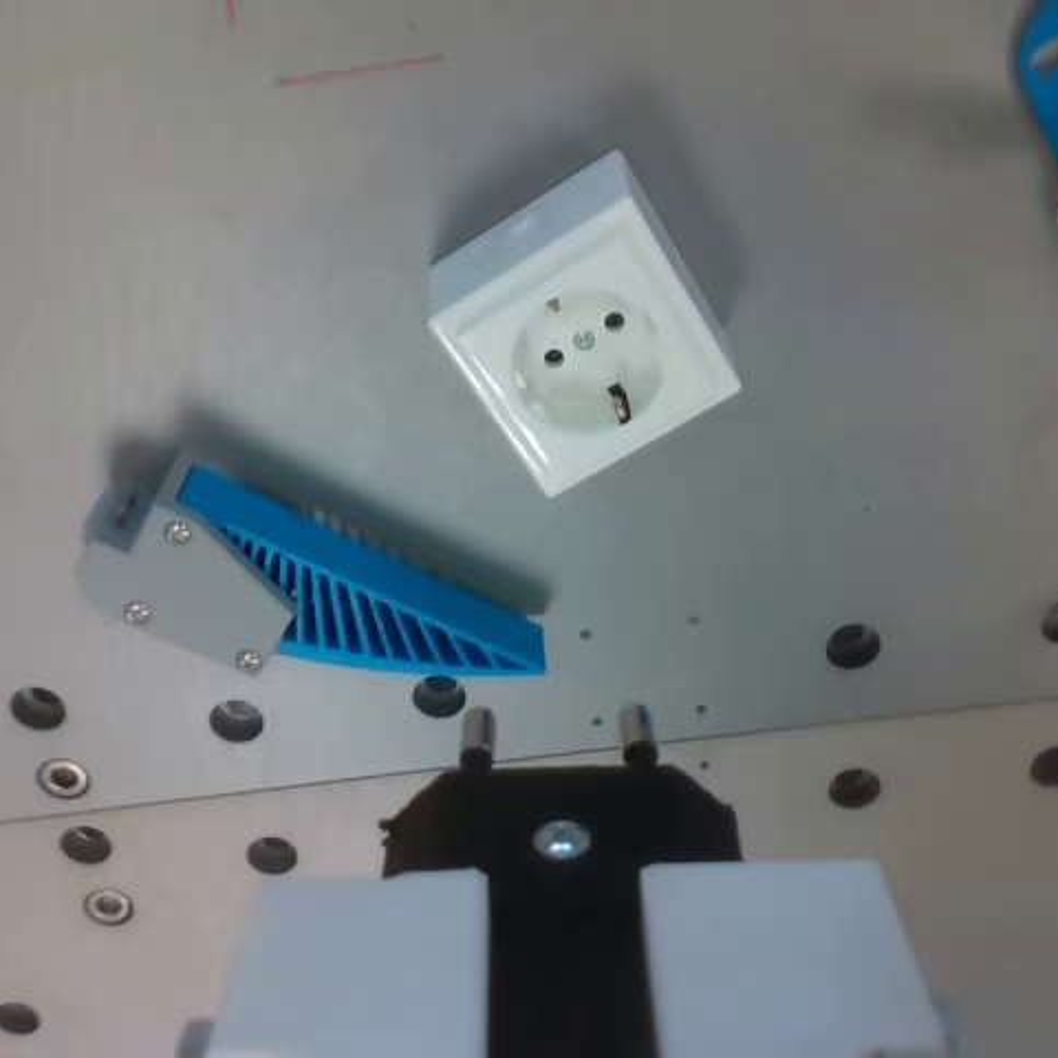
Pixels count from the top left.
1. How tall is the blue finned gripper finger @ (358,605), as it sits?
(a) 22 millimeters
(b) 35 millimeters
b
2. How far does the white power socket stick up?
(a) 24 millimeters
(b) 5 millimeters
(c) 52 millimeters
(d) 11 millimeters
c
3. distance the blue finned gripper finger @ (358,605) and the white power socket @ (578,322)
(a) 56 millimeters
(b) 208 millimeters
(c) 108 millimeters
c
